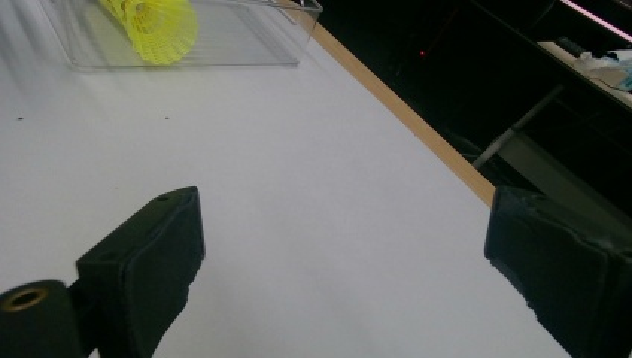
the tray at column 246, row 38 distance from lens = 13.7in
the point at column 397, row 269 depth (from camera) = 10.7in
depth offset the point at column 491, row 133 relative to the point at column 558, row 321 = 59.9in
depth to the point at column 325, row 163 = 12.7in
the point at column 492, row 133 distance from viewpoint = 62.2in
distance from the tray at column 246, row 38 to the point at column 491, row 133 = 61.5in
camera depth of the point at column 254, row 66 = 15.3in
